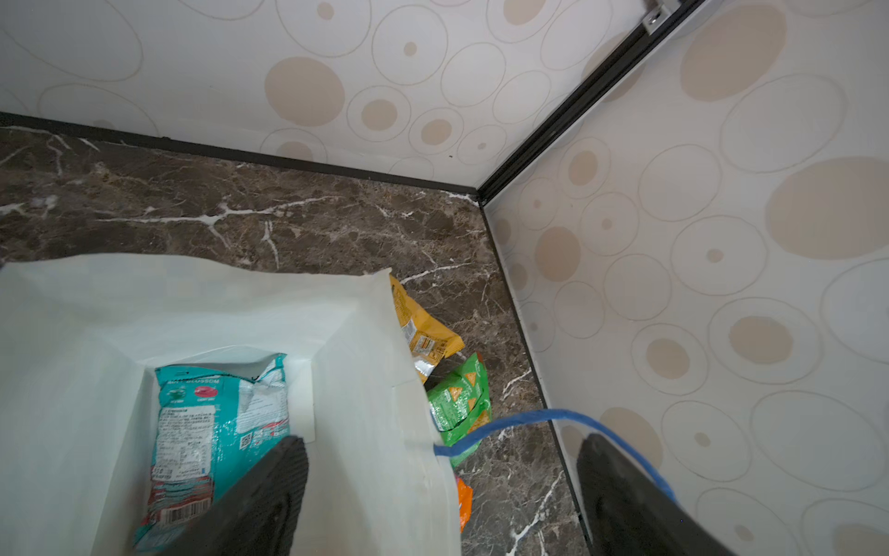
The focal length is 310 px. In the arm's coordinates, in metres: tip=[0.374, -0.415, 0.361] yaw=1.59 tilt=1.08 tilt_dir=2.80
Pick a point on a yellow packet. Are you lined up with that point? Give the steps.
Yellow packet: pixel (422, 331)
Spot straight below the gripper: (268, 462)
Offset right in the image ~ 0.164 m
Offset up in the image ~ 0.157 m
Image right, in the arm's axes = (cos(yaw), sin(yaw)) = (cos(1.59), sin(1.59)) = (-0.019, 1.000)
Image up, in the arm's axes = (-sin(yaw), cos(yaw)) = (-1.000, -0.019)
Move = offset right * image right + offset up * image up = 0.164 * (-0.019, 1.000) + 0.157 * (-1.000, -0.019) = (-0.160, 0.161) m
Goal = tip + move = (0.374, -0.415) + (-0.160, 0.161) = (0.214, -0.254) m
Distance to move = sqrt((-0.160)**2 + 0.161**2) = 0.227 m
Lined up (within 0.02 m)? 0.227 >= 0.02, so no
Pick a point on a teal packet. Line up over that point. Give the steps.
Teal packet: pixel (212, 423)
Spot straight below the gripper: (268, 462)
Offset right in the image ~ -0.062 m
Offset up in the image ~ 0.030 m
Image right, in the arm's axes = (cos(yaw), sin(yaw)) = (cos(1.59), sin(1.59)) = (-0.019, 1.000)
Image up, in the arm's axes = (-sin(yaw), cos(yaw)) = (-1.000, -0.019)
Move = offset right * image right + offset up * image up = -0.062 * (-0.019, 1.000) + 0.030 * (-1.000, -0.019) = (-0.029, -0.063) m
Goal = tip + move = (0.374, -0.415) + (-0.029, -0.063) = (0.345, -0.478) m
Distance to move = sqrt((-0.029)**2 + (-0.063)**2) = 0.069 m
Lined up before the move (within 0.02 m)? 0.069 >= 0.02, so no
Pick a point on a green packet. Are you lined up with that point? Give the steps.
Green packet: pixel (457, 400)
Spot straight below the gripper: (268, 462)
Offset right in the image ~ 0.205 m
Offset up in the image ~ 0.066 m
Image right, in the arm's axes = (cos(yaw), sin(yaw)) = (cos(1.59), sin(1.59)) = (-0.019, 1.000)
Image up, in the arm's axes = (-sin(yaw), cos(yaw)) = (-1.000, -0.019)
Move = offset right * image right + offset up * image up = 0.205 * (-0.019, 1.000) + 0.066 * (-1.000, -0.019) = (-0.070, 0.204) m
Goal = tip + move = (0.374, -0.415) + (-0.070, 0.204) = (0.304, -0.211) m
Distance to move = sqrt((-0.070)**2 + 0.204**2) = 0.216 m
Lined up (within 0.02 m)? 0.216 >= 0.02, so no
